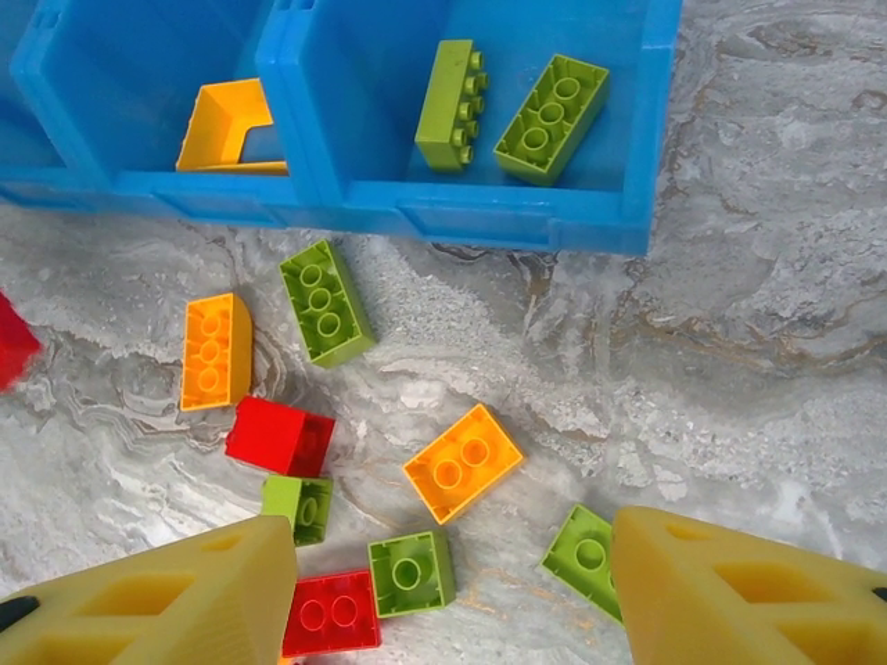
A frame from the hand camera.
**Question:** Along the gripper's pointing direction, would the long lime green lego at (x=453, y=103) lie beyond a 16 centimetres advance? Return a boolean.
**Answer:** true

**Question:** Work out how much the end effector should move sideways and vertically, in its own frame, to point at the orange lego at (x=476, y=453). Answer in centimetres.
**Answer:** right: 1.3 centimetres, down: 8.2 centimetres

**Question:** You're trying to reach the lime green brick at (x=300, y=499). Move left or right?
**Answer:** left

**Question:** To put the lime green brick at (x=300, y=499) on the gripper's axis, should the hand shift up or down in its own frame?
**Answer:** down

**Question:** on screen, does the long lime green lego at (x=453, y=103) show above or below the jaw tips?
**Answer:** above

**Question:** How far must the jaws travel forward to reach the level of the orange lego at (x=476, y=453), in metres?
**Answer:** roughly 0.129 metres

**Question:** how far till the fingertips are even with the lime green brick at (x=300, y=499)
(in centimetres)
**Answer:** roughly 13.1 centimetres

